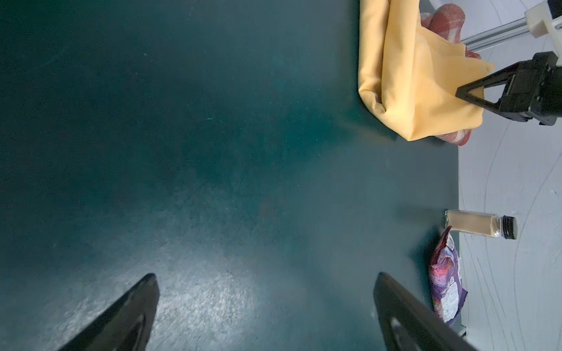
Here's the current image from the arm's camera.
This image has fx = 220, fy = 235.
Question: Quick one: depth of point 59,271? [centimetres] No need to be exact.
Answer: 12 cm

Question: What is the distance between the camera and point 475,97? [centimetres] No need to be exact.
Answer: 35 cm

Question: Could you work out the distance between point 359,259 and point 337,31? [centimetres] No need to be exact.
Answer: 29 cm

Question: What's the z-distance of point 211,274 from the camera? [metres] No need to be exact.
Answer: 0.18 m

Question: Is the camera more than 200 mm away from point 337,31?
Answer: yes

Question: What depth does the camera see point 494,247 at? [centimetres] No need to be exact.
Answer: 59 cm

